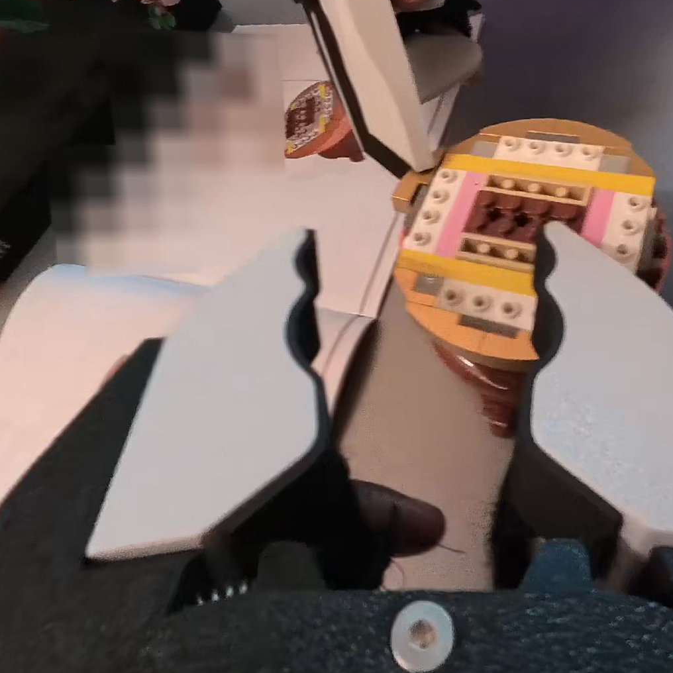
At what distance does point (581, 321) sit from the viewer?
0.09 meters

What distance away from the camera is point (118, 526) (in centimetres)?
7.2

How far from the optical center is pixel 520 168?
149 mm

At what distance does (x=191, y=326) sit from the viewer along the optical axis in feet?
0.33

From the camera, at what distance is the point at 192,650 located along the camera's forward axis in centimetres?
5.6

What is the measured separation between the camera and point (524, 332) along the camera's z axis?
132 mm

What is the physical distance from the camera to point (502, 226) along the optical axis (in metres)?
0.14
